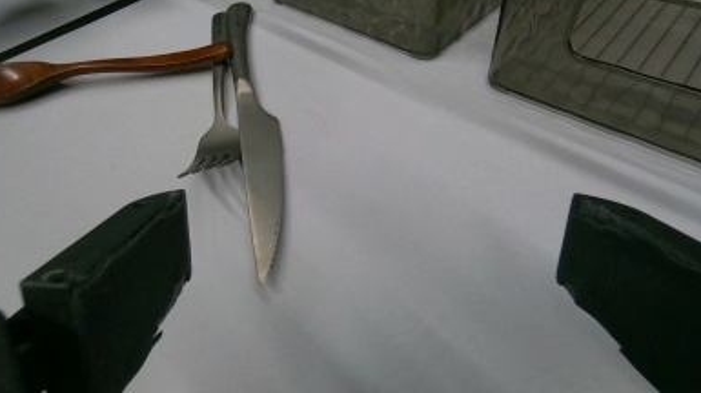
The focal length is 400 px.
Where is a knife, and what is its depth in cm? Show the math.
Position in the image: (259, 124)
Edge pixels: (242, 144), (281, 140)
Span in the image = √((281 - 242)² + (144 - 140)²) = 39 px
Real span ≈ 2.0 cm
Depth = focal length × real span / span in the image = 400 × 2.0 / 39 = 20.5 cm
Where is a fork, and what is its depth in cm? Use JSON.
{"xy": [219, 142], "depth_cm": 20.1}
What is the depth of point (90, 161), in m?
0.206
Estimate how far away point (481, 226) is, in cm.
15.5
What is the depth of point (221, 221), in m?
0.171
